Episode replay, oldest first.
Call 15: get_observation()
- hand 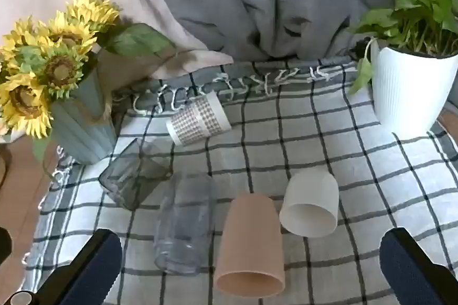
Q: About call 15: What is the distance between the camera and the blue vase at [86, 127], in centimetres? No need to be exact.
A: Approximately 48 cm.
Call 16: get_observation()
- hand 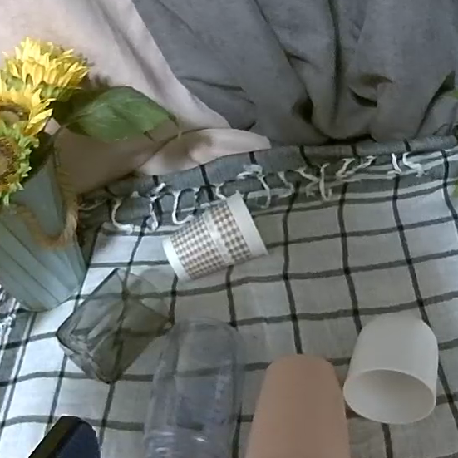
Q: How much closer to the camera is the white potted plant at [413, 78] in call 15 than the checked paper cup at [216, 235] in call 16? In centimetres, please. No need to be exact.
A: 11 cm.
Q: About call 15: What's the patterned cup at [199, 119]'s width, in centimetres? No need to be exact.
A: Approximately 6 cm.
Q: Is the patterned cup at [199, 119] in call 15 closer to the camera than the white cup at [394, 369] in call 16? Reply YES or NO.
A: NO.
